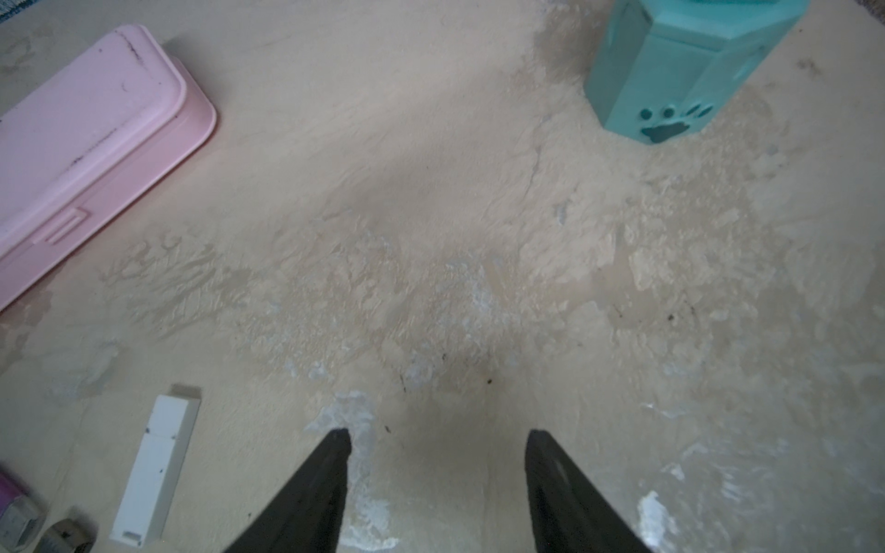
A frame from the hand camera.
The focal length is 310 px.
gripper to the white drive: go left or go right?
Answer: Left
gripper to the teal paw-print container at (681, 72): go left or go right?
Answer: Right
gripper to the pink case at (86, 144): go left or go right?
Answer: Left
